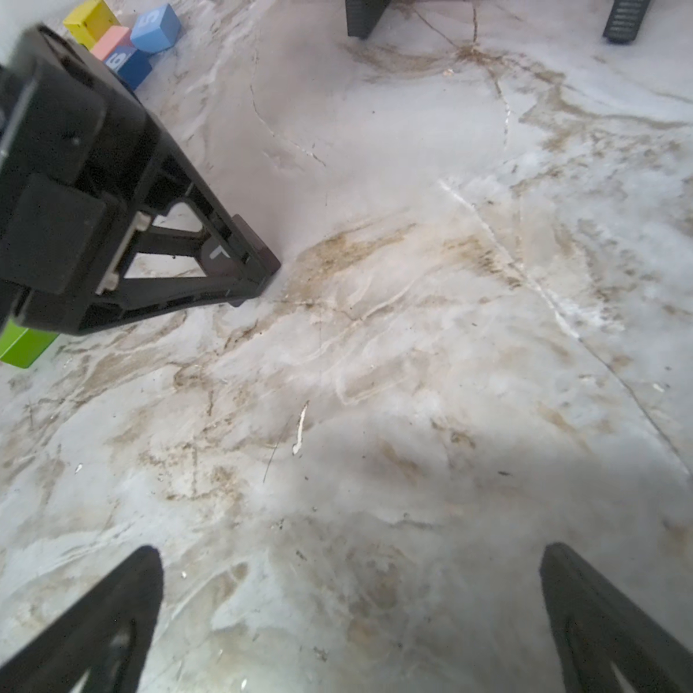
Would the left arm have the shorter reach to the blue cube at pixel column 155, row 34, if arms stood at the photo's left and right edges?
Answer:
yes
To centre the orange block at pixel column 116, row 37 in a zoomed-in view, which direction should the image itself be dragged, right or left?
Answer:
right
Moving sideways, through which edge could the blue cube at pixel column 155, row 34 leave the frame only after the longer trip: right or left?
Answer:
right
